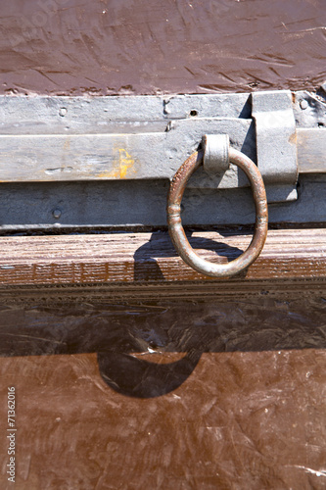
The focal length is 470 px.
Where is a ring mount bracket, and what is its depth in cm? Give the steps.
Pixel: (215, 153)
Edges: (215, 134), (215, 173)
Size in the image = 173 - 134 = 39 px
Actual size ≈ 3.0 cm
Depth = focal length * actual size / size in the image = 470 * 3.0 / 39 = 36.2 cm
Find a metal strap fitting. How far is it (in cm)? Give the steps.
Pixel: (276, 143)
Edges: (270, 91), (282, 200)
Size in the image = sqrt((282 - 270)^2 + (200 - 91)^2) = 110 px
Actual size ≈ 8.7 cm
Depth = focal length * actual size / size in the image = 470 * 8.7 / 110 = 37.2 cm
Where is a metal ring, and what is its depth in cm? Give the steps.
Pixel: (179, 229)
Edges: (219, 276), (230, 147)
Size in the image = sqrt((230 - 219)^2 + (276 - 147)^2) = 129 px
Actual size ≈ 9.7 cm
Depth = focal length * actual size / size in the image = 470 * 9.7 / 129 = 35.3 cm
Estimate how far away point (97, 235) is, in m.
0.399
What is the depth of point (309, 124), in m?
0.400
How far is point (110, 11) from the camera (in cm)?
40.5
